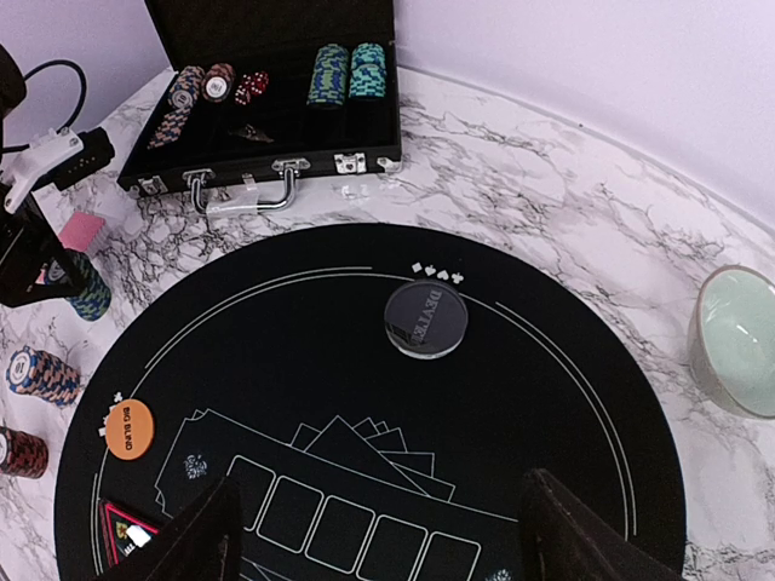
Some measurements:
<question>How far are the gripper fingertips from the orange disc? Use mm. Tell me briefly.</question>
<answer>Looks like 272 mm.</answer>
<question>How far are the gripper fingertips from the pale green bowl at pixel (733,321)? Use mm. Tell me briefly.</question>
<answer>Looks like 316 mm.</answer>
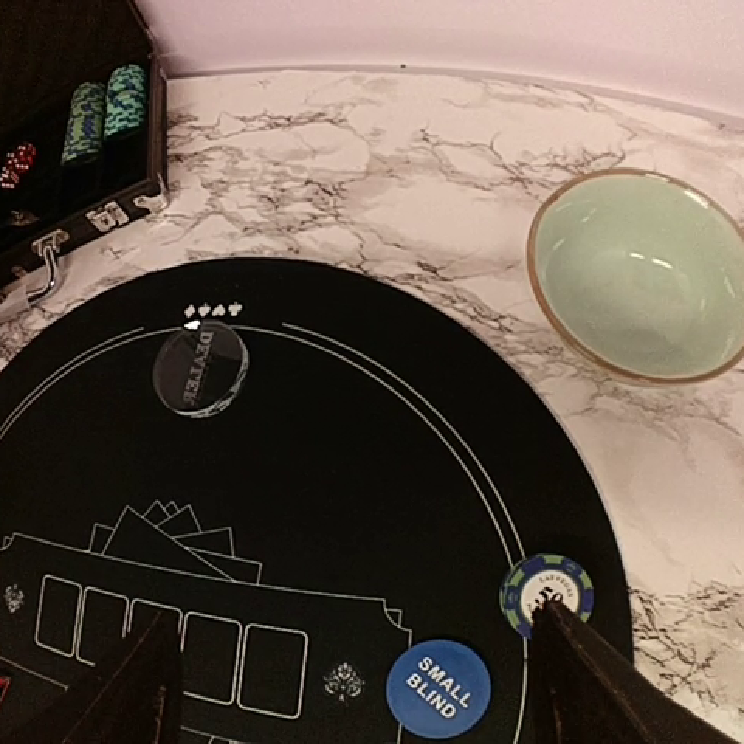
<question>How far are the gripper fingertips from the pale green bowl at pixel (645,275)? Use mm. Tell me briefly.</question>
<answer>Looks like 243 mm.</answer>
